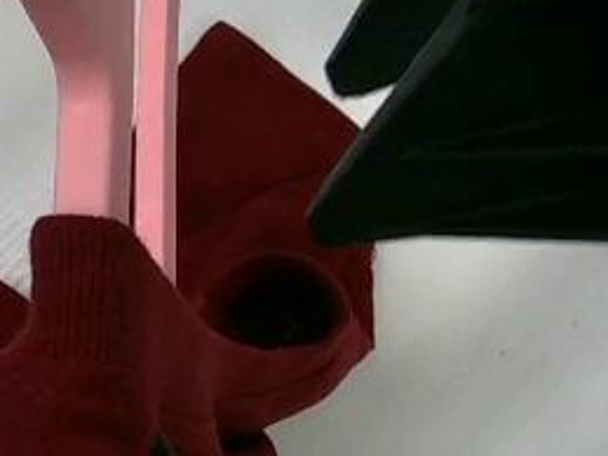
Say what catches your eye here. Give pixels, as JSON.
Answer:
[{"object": "t-shirt", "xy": [156, 325]}]

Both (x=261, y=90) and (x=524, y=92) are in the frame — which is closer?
(x=524, y=92)

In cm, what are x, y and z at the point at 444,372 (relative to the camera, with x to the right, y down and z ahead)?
(6.2, 6.6, 43.0)

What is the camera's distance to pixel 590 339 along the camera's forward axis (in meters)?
0.442

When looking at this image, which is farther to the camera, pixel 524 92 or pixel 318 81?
pixel 318 81

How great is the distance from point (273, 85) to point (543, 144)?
244 millimetres

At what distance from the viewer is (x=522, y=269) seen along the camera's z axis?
0.446m

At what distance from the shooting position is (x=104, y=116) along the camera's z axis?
0.378ft

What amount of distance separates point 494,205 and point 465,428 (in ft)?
0.718

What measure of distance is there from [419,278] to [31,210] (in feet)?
0.598

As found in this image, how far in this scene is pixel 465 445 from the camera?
423 mm

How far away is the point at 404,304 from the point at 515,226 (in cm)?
20.9

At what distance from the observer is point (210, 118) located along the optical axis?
437 mm

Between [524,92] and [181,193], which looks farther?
[181,193]

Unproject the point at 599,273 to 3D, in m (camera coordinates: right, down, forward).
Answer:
(0.132, 0.023, 0.450)

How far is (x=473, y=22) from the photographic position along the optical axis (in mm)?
199

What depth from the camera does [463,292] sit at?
44.0 centimetres

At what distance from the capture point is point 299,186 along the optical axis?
426mm
